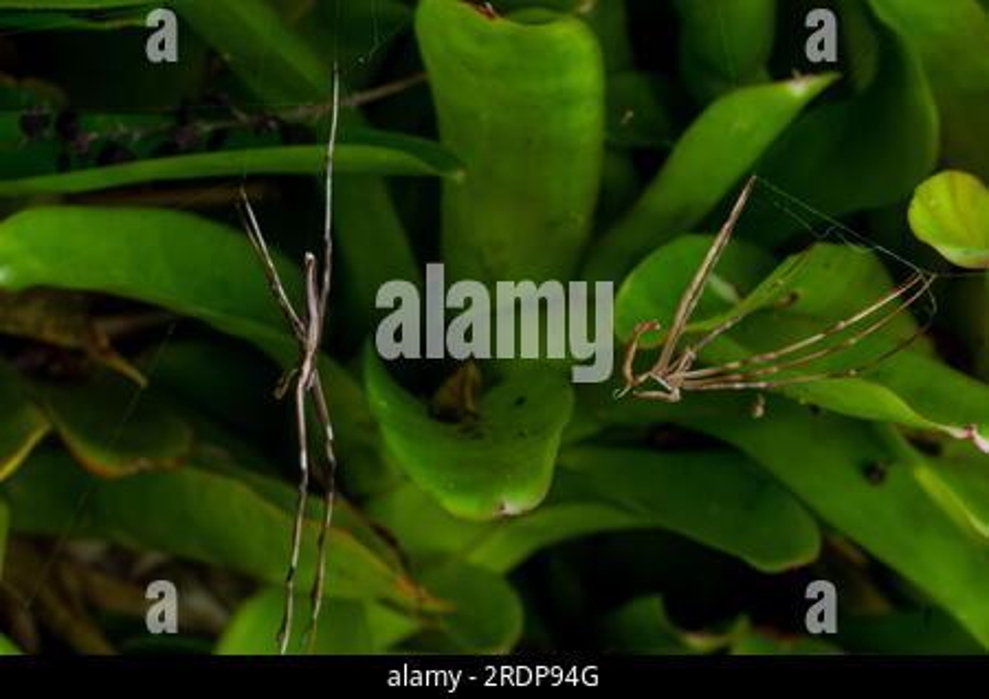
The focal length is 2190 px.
Q1. What is the true length of the slender brown spider near (308, 379), not its size in pixels?
Options: 9 centimetres | 17 centimetres
A1. 9 centimetres

Q2. So how far away from us is the slender brown spider near (308, 379) in this picture?
Options: 35 centimetres | 69 centimetres
A2. 35 centimetres

Q3. Estimate depth: the broad green leaf near (623, 508).
Options: 42 centimetres | 30 centimetres
A3. 42 centimetres

